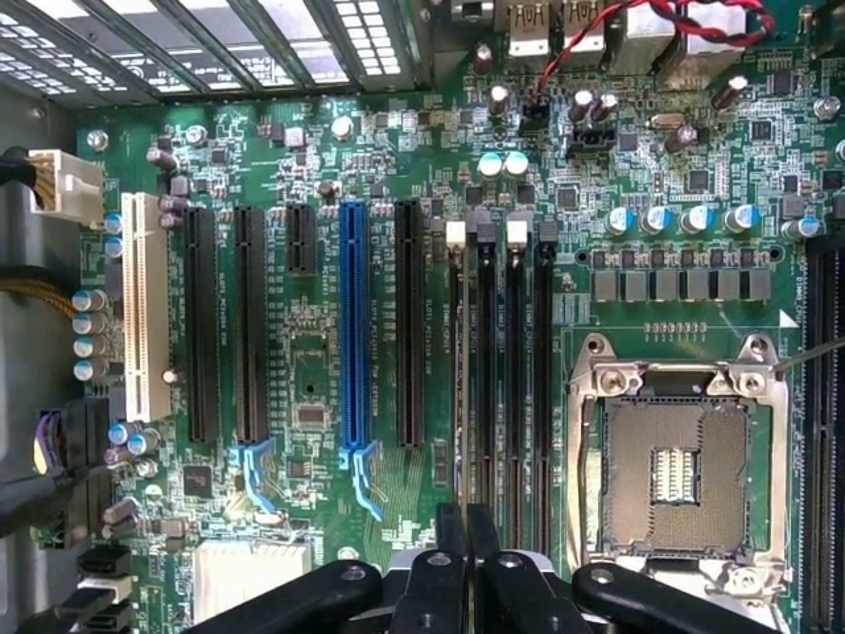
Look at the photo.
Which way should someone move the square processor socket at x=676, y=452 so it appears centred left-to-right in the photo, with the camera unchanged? Left.
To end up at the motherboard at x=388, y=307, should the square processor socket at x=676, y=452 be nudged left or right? Left.
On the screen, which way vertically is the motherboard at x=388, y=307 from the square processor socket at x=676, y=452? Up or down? Up.
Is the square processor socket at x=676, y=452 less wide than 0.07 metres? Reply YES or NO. YES.
